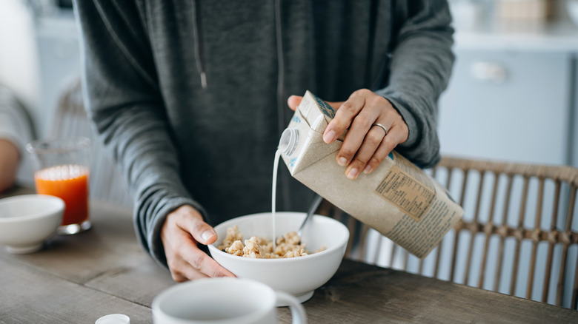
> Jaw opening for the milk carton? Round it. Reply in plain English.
It measures about 3 inches.
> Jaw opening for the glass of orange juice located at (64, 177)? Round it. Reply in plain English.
It measures about 3 inches.
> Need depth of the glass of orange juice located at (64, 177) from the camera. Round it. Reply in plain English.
Approximately 45 inches.
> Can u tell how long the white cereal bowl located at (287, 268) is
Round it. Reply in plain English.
I'd put the white cereal bowl located at (287, 268) at 6 inches.
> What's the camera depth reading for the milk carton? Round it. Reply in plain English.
The camera is 33 inches from the milk carton.
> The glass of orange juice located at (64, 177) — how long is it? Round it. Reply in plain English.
Maybe 6 inches.
